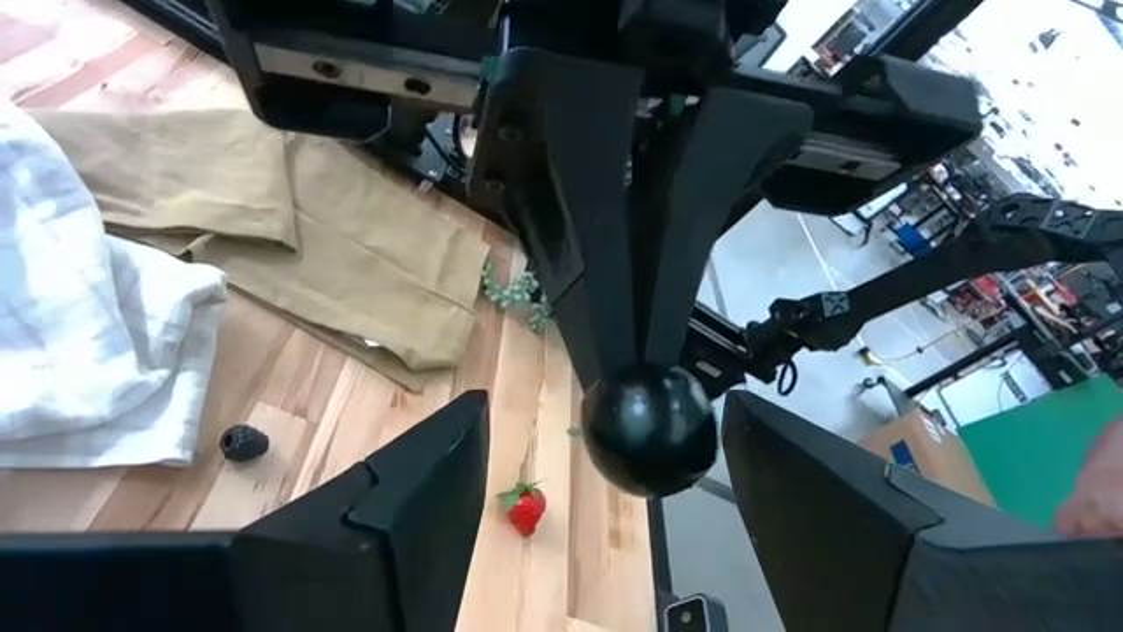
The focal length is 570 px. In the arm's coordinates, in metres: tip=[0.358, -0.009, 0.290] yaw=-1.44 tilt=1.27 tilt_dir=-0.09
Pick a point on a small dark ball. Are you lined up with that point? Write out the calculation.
Small dark ball: pixel (650, 423)
Going straight down, the gripper lands at: (617, 420)
Gap right in the image ≈ -0.001 m
Gap up in the image ≈ -0.007 m
Image right, in the arm's axes = (cos(yaw), sin(yaw)) = (cos(-1.44), sin(-1.44)) = (0.130, -0.991)
Image up, in the arm's axes = (-sin(yaw), cos(yaw)) = (0.991, 0.130)
Move = gap right × image right + gap up × image up = -0.001 × (0.130, -0.991) + (-0.007) × (0.991, 0.130) = (-0.007, 0.000) m
Target = tip + move = (0.358, -0.009) + (-0.007, 0.000) = (0.351, -0.009) m
Length of the move = √((-0.007)² + 0.000²) = 0.007 m
Lined up (within 0.02 m)? 0.007 < 0.02, so yes
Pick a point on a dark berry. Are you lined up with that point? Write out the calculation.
Dark berry: pixel (243, 441)
Going straight down, the gripper lands at: (617, 420)
Gap right in the image ≈ -0.056 m
Gap up in the image ≈ 0.144 m (measured parallel to the ground, though from here the point appears below the landing spot)
Image right, in the arm's axes = (cos(yaw), sin(yaw)) = (cos(-1.44), sin(-1.44)) = (0.130, -0.991)
Image up, in the arm's axes = (-sin(yaw), cos(yaw)) = (0.991, 0.130)
Move = gap right × image right + gap up × image up = -0.056 × (0.130, -0.991) + 0.144 × (0.991, 0.130) = (0.135, 0.074) m
Target = tip + move = (0.358, -0.009) + (0.135, 0.074) = (0.493, 0.065) m
Length of the move = √(0.135² + 0.074²) = 0.154 m
Lined up (within 0.02 m)? 0.154 ≥ 0.02, so no
